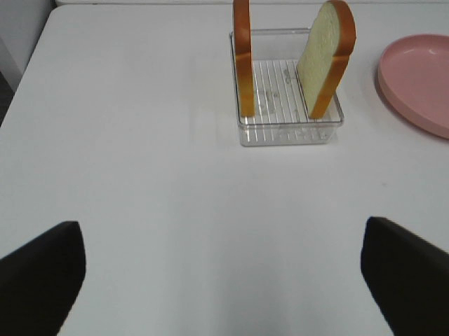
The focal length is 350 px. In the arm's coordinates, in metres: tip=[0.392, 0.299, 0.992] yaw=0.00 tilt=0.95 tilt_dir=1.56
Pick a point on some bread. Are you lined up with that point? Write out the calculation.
Bread: pixel (325, 57)
Where the gripper would land if it went straight down: (213, 333)
Error right in the picture ≈ 0.136 m
Error up in the picture ≈ 0.302 m
Picture right, in the arm's axes = (cos(yaw), sin(yaw)) = (cos(0.00), sin(0.00)) = (1.000, 0.000)
Picture up, in the arm's axes = (-sin(yaw), cos(yaw)) = (0.000, 1.000)
Move = error right × picture right + error up × picture up = 0.136 × (1.000, 0.000) + 0.302 × (0.000, 1.000) = (0.136, 0.302) m
Goal = tip + move = (0.392, 0.299) + (0.136, 0.302) = (0.528, 0.601) m
Distance to move = √(0.136² + 0.302²) = 0.331 m
Lined up (within 0.02 m)? 0.331 ≥ 0.02, so no
